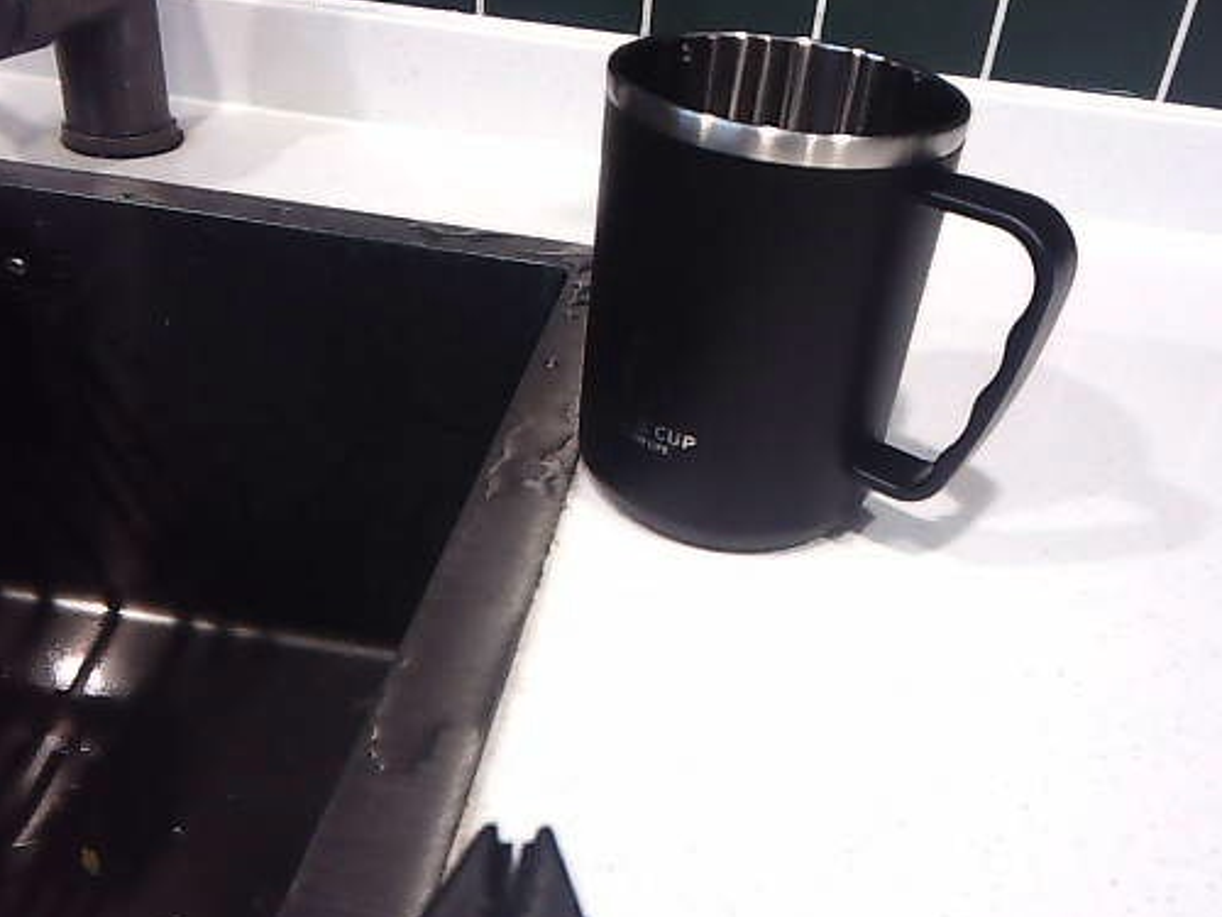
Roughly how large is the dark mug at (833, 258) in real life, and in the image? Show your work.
True size ≈ 12.6 cm
Endpoints: (811, 536), (851, 49)
Size in pixels = √((851 − 811)² + (536 − 49)²) = 489 px
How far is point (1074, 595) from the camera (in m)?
0.284
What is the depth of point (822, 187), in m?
0.231
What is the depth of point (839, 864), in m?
0.211
